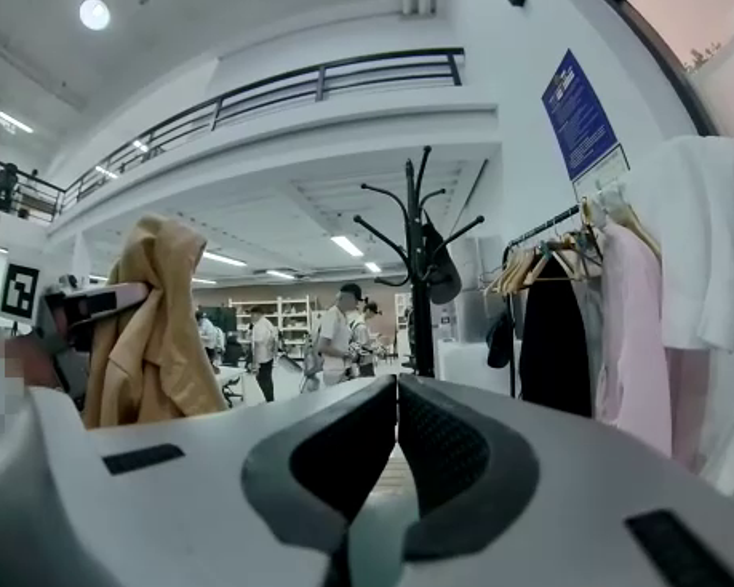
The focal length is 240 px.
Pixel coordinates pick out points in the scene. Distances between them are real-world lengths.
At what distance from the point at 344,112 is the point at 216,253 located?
368.3 centimetres

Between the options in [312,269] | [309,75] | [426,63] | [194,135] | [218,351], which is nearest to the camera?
[426,63]

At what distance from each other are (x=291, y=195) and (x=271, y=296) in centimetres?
345.7

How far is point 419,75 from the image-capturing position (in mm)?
1625

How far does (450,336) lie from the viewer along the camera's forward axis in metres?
1.688

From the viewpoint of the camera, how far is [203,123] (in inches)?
82.79

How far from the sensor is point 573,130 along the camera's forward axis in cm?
58.8

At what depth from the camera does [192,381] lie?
233mm

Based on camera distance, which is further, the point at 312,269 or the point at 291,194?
the point at 312,269

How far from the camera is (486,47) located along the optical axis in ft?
3.486

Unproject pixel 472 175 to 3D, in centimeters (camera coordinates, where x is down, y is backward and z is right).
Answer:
(-110.1, -194.4, 98.0)

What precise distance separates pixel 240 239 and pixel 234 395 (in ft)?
8.584

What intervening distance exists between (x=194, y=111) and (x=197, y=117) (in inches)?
6.98

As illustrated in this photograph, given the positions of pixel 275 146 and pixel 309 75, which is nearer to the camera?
pixel 275 146

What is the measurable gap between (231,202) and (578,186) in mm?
3332

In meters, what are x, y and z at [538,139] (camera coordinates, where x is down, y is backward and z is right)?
(-0.741, -0.855, 0.833)

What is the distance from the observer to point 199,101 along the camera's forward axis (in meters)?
2.316

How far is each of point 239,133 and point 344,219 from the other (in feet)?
6.211

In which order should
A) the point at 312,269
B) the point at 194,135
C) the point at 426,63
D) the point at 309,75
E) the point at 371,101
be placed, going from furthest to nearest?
the point at 312,269, the point at 194,135, the point at 309,75, the point at 426,63, the point at 371,101

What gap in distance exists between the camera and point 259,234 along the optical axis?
12.565 feet

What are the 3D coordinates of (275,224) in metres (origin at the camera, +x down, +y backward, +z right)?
(-0.990, -3.445, -1.377)

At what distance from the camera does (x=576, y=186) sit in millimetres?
665

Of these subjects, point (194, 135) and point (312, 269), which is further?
point (312, 269)
